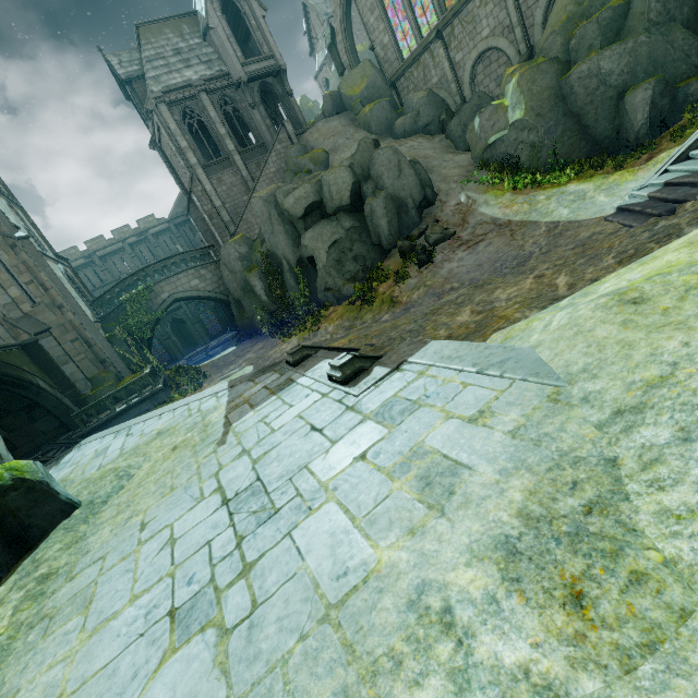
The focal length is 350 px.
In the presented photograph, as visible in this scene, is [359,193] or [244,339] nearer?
[359,193]

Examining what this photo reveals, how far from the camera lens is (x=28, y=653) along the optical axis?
3.92m

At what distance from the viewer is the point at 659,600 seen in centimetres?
185

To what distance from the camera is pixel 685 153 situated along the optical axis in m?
10.0

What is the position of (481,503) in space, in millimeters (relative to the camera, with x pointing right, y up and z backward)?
(1097, -1277, -2889)

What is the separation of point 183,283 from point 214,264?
2.58 m

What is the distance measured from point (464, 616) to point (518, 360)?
10.1 ft

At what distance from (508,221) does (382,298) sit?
6290 millimetres

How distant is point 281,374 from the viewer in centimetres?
915

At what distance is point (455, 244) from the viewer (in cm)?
1587

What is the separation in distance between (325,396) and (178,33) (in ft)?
121

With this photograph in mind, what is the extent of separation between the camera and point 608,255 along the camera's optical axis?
8.38 metres

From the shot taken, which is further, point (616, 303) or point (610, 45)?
point (610, 45)

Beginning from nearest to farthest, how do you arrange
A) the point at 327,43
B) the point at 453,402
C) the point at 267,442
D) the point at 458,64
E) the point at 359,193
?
the point at 453,402, the point at 267,442, the point at 359,193, the point at 458,64, the point at 327,43

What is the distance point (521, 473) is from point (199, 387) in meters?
17.7

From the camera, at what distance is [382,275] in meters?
17.7

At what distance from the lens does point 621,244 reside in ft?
28.0

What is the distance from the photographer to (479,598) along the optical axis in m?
2.27

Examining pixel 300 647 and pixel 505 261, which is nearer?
pixel 300 647

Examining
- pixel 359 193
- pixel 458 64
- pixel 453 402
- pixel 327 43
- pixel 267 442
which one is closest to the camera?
pixel 453 402

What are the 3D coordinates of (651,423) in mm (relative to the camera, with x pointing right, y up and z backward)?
(2312, -571, -2666)

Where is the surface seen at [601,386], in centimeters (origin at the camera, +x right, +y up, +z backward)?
(238, -35, -329)

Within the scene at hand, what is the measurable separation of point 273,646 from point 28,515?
644cm
